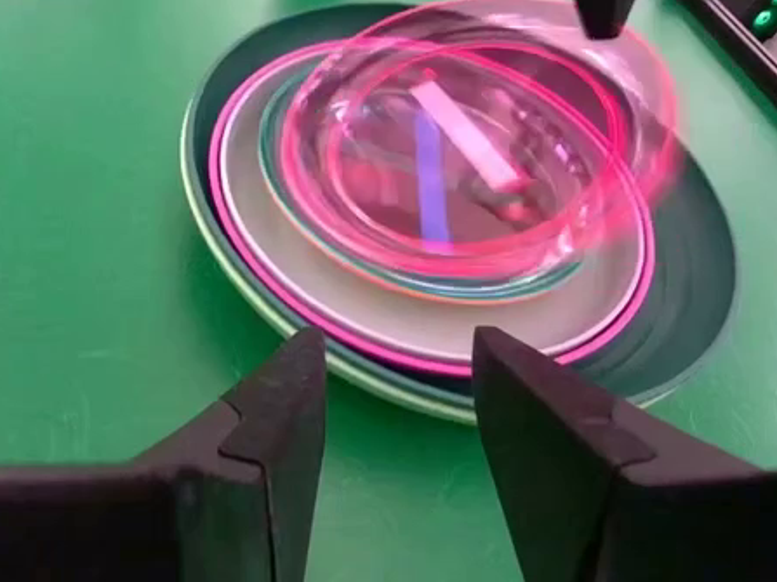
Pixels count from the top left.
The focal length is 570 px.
Question: Would turning the camera to the left make the dark green large plate located at (690, 287) drift toward the edge of the frame? Answer in JSON.
Answer: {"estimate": "yes"}

Question: Is there more horizontal room between the dark green large plate located at (690, 287) and the right edge of the photo than between it and the left edge? Answer in JSON.
Answer: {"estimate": "no"}

